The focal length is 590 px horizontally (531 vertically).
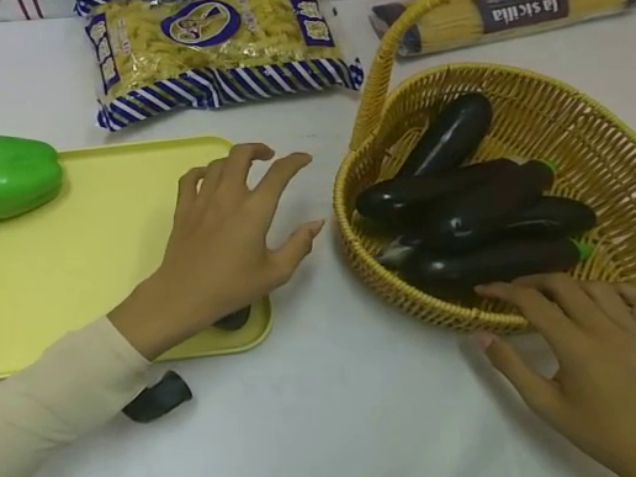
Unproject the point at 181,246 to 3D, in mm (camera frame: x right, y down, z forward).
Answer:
(-89, 7, 386)

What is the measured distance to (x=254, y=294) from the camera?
0.398 metres

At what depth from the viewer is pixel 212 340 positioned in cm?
48.5

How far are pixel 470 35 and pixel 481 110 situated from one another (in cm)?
13.5

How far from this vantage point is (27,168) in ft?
1.530

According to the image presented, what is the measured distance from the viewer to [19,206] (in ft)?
1.582

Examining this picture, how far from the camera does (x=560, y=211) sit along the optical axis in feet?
1.709

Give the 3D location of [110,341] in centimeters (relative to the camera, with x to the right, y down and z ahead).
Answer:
(-12.6, 7.0, 35.6)

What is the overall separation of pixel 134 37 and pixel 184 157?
142mm

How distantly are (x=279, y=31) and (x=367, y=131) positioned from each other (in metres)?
0.169

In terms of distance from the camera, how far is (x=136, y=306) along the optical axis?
14.59 inches

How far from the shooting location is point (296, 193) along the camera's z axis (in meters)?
0.562

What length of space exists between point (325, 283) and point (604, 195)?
24.9cm

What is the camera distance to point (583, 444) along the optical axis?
1.351 feet

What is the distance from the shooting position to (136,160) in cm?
53.4

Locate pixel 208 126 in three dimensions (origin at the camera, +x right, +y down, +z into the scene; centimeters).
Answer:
(-10.3, -11.8, 55.1)
